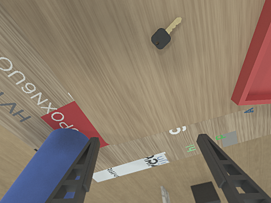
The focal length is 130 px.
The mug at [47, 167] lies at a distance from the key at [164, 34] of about 8.6 inches.
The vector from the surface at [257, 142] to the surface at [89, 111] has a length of 66.0 inches.
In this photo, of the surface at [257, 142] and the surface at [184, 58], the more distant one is the surface at [257, 142].
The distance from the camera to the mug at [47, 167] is 6.8 inches.
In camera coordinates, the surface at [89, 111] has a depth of 8.4 inches.
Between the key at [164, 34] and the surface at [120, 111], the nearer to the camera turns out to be the key at [164, 34].
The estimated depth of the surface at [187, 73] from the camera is 7.0 inches.
